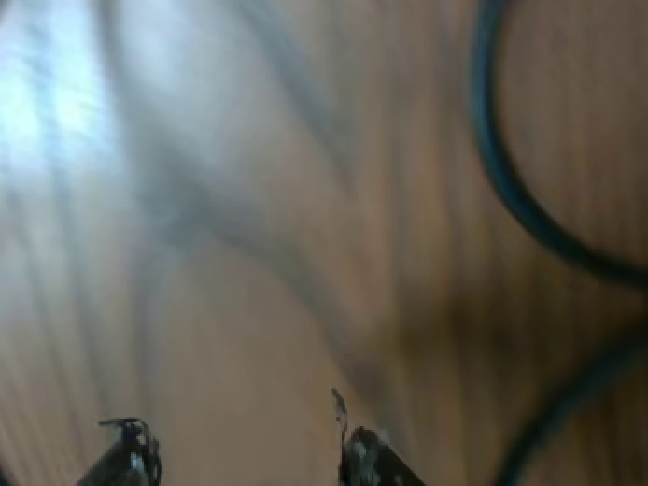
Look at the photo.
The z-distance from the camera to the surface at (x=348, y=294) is 15.2 centimetres.
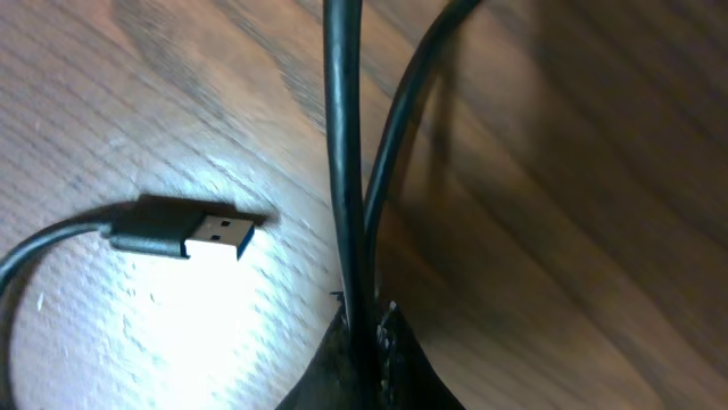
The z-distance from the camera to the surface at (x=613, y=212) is 9.4 centimetres.
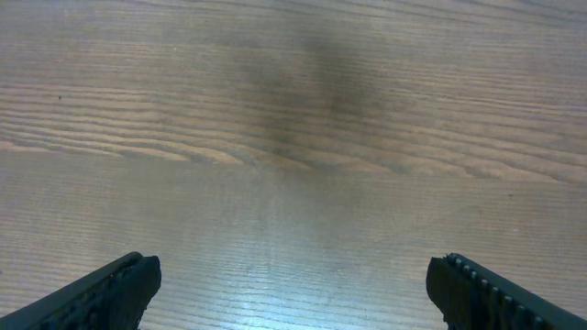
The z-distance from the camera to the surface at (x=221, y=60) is 35.1 centimetres.
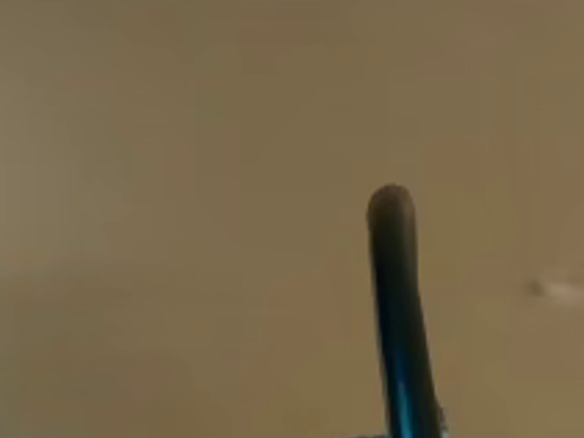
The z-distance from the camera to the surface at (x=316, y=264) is 33.9 centimetres.
